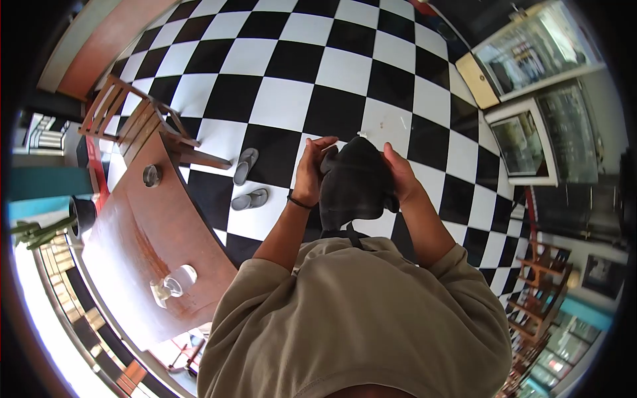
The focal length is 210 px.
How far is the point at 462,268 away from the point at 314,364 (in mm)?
310

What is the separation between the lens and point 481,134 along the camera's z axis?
59.37 inches

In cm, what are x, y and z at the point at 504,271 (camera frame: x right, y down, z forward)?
(230.7, 91.8, 167.0)

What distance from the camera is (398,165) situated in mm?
303

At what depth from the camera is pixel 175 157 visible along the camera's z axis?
603 mm

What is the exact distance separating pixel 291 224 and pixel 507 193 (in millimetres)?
2527

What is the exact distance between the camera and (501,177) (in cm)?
158.2

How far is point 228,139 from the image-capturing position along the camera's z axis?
4.330ft

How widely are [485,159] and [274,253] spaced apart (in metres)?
2.142

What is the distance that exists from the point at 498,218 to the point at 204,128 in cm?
296.1

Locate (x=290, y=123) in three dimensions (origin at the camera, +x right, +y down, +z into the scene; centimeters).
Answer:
(-22.1, -51.9, 134.2)

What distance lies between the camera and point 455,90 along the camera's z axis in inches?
57.32

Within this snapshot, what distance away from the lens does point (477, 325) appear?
0.512 ft

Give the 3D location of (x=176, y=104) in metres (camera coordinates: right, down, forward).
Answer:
(-1.202, -0.783, 1.245)

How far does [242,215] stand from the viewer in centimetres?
134.0

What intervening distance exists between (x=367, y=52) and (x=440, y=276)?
170.1 cm

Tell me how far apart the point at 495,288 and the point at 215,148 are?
10.813 ft

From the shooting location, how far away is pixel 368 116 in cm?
139.0
